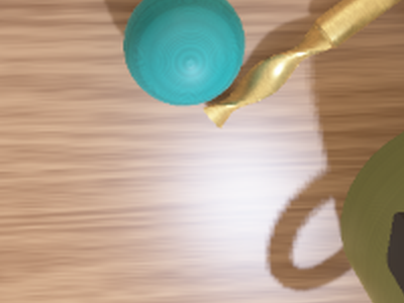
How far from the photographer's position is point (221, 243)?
0.28 meters

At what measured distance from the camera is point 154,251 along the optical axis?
0.27m

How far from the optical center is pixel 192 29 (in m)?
0.20

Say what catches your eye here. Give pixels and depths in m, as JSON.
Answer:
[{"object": "ball", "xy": [184, 45], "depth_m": 0.198}]

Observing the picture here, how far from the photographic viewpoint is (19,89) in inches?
9.35

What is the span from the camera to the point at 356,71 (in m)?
0.25

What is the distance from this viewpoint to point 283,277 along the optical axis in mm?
286

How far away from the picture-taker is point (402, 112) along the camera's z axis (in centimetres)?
26.0

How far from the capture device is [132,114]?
24.7 centimetres
